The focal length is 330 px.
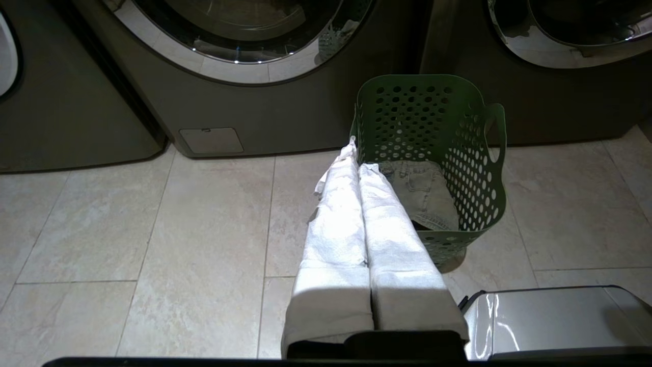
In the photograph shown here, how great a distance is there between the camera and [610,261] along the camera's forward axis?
0.758 metres

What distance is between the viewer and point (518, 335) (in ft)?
1.587

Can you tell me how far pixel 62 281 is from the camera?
817 mm

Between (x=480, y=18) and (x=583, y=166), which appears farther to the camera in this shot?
(x=583, y=166)

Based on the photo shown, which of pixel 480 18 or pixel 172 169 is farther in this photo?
pixel 172 169

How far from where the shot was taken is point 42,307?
786 millimetres

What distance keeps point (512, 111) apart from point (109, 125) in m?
1.040

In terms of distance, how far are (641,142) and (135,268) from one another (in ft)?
4.643

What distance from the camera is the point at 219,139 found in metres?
0.904

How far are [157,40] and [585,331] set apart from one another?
889 millimetres

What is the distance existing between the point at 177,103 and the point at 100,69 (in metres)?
0.173

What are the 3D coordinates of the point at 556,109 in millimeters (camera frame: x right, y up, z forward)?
(580, 188, 816)

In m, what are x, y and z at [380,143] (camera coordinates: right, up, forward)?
(0.146, 0.111, 0.874)

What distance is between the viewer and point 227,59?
0.695 metres

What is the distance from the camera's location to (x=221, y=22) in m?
0.677

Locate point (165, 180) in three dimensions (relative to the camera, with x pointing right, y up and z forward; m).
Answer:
(-0.466, 0.013, 0.959)

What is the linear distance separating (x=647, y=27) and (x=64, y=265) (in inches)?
55.10

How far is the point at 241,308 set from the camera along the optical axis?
75.9 cm

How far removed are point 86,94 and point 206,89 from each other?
0.962 ft

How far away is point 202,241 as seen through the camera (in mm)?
853

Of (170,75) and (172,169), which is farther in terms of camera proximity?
(172,169)
